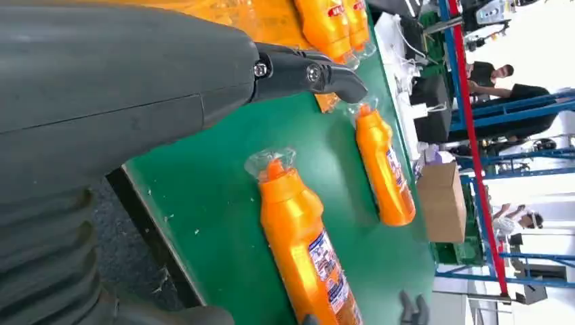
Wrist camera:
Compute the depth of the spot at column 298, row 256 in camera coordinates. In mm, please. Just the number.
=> 331
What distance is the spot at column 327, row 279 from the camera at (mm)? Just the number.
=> 352
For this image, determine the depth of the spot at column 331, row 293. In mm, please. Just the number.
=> 353
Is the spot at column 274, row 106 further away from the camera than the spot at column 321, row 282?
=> Yes.
